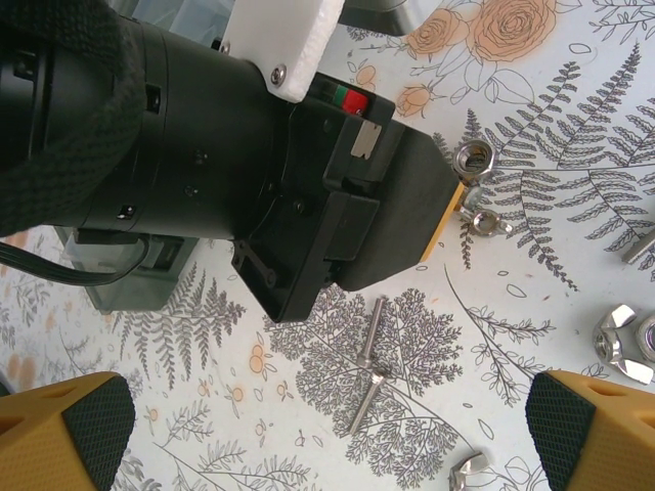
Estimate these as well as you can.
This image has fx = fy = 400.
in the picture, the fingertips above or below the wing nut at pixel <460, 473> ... above
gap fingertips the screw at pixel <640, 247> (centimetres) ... 13.0
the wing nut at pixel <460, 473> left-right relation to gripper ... right
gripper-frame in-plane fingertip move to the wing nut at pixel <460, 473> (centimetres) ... right 5.3; down 8.4
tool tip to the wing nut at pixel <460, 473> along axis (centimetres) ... 3.6
